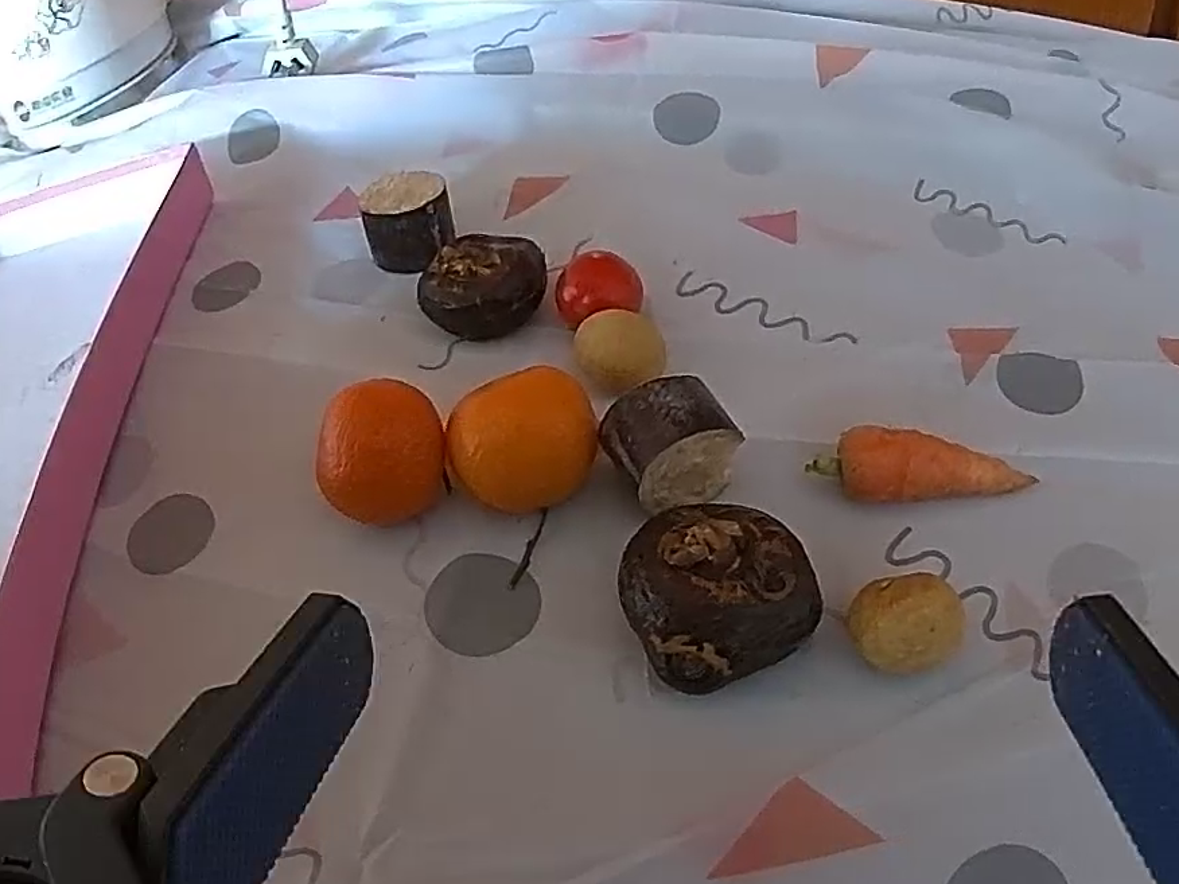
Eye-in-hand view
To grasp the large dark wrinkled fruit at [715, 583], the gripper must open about 4.4 cm.
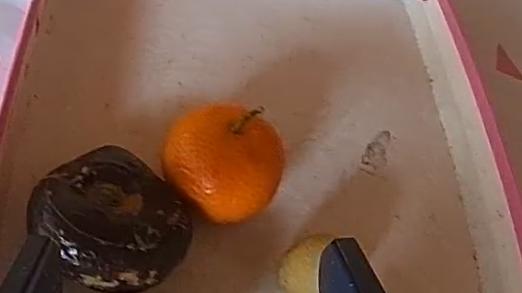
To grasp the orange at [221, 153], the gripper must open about 3.8 cm.
